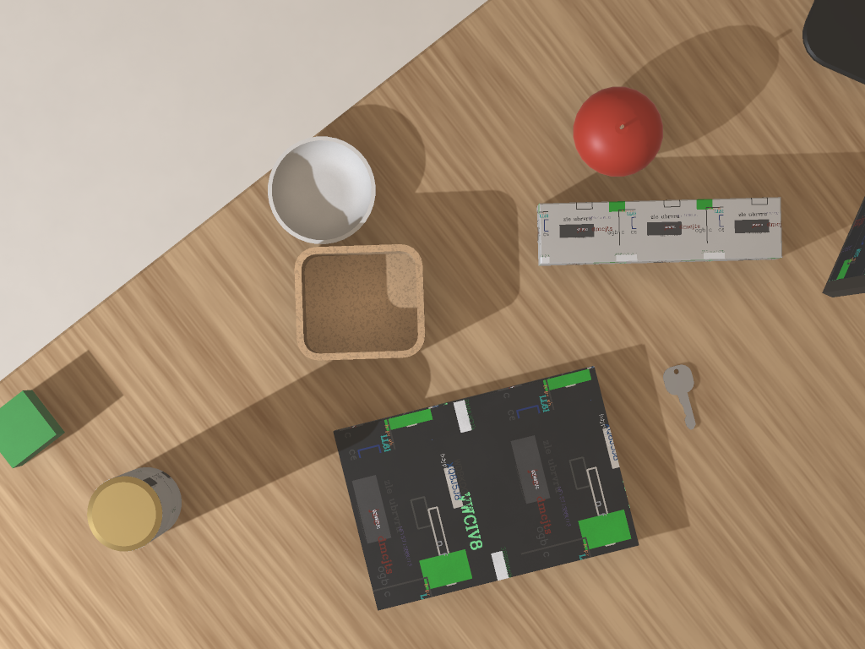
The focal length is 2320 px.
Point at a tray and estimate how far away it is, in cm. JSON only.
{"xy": [359, 302], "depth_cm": 176.0}
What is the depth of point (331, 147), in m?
1.749
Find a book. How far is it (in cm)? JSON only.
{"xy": [486, 488], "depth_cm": 173.8}
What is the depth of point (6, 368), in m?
2.583
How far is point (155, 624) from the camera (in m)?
1.760
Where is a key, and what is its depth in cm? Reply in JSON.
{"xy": [681, 389], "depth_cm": 175.9}
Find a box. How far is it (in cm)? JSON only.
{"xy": [659, 231], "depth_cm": 172.5}
